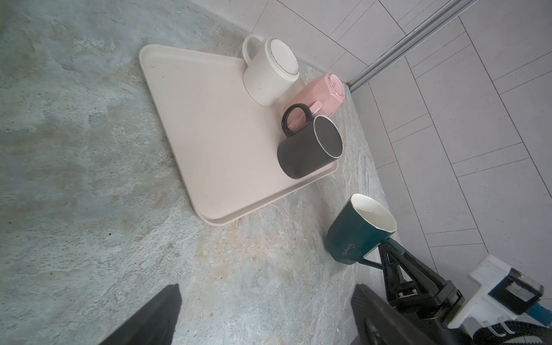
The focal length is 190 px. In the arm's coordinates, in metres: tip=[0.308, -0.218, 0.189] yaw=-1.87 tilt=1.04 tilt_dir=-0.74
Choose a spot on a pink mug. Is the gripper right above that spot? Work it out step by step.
Pink mug: pixel (323, 95)
Going straight down, the gripper lands at: (179, 282)
Gap right in the picture ≈ 0.178 m
Gap up in the picture ≈ 0.296 m
Picture right, in the arm's axes = (cos(yaw), sin(yaw)) = (cos(-1.87), sin(-1.87)) = (-0.295, -0.956)
Picture up, in the arm's axes = (-sin(yaw), cos(yaw)) = (0.956, -0.295)
Move = gap right × picture right + gap up × picture up = 0.178 × (-0.295, -0.956) + 0.296 × (0.956, -0.295) = (0.230, -0.257) m
Target = tip + move = (0.308, -0.218) + (0.230, -0.257) = (0.538, -0.475) m
Distance to move = √(0.230² + (-0.257)²) = 0.345 m
Lined up (within 0.02 m)? 0.345 ≥ 0.02, so no
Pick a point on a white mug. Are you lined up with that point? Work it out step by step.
White mug: pixel (271, 74)
Going straight down, the gripper lands at: (179, 282)
Gap right in the picture ≈ 0.080 m
Gap up in the picture ≈ 0.308 m
Picture right, in the arm's axes = (cos(yaw), sin(yaw)) = (cos(-1.87), sin(-1.87)) = (-0.295, -0.956)
Picture up, in the arm's axes = (-sin(yaw), cos(yaw)) = (0.956, -0.295)
Move = gap right × picture right + gap up × picture up = 0.080 × (-0.295, -0.956) + 0.308 × (0.956, -0.295) = (0.271, -0.167) m
Target = tip + move = (0.308, -0.218) + (0.271, -0.167) = (0.579, -0.385) m
Distance to move = √(0.271² + (-0.167)²) = 0.318 m
Lined up (within 0.02 m)? 0.318 ≥ 0.02, so no
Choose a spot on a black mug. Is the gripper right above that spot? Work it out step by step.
Black mug: pixel (311, 147)
Going straight down, the gripper lands at: (179, 282)
Gap right in the picture ≈ 0.154 m
Gap up in the picture ≈ 0.187 m
Picture right, in the arm's axes = (cos(yaw), sin(yaw)) = (cos(-1.87), sin(-1.87)) = (-0.295, -0.956)
Picture up, in the arm's axes = (-sin(yaw), cos(yaw)) = (0.956, -0.295)
Move = gap right × picture right + gap up × picture up = 0.154 × (-0.295, -0.956) + 0.187 × (0.956, -0.295) = (0.133, -0.202) m
Target = tip + move = (0.308, -0.218) + (0.133, -0.202) = (0.441, -0.420) m
Distance to move = √(0.133² + (-0.202)²) = 0.242 m
Lined up (within 0.02 m)? 0.242 ≥ 0.02, so no
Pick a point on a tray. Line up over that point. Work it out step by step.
Tray: pixel (225, 134)
Going straight down, the gripper lands at: (179, 282)
Gap right in the picture ≈ 0.032 m
Gap up in the picture ≈ 0.207 m
Picture right, in the arm's axes = (cos(yaw), sin(yaw)) = (cos(-1.87), sin(-1.87)) = (-0.295, -0.956)
Picture up, in the arm's axes = (-sin(yaw), cos(yaw)) = (0.956, -0.295)
Move = gap right × picture right + gap up × picture up = 0.032 × (-0.295, -0.956) + 0.207 × (0.956, -0.295) = (0.188, -0.092) m
Target = tip + move = (0.308, -0.218) + (0.188, -0.092) = (0.496, -0.310) m
Distance to move = √(0.188² + (-0.092)²) = 0.209 m
Already lined up (within 0.02 m)? 0.209 ≥ 0.02, so no
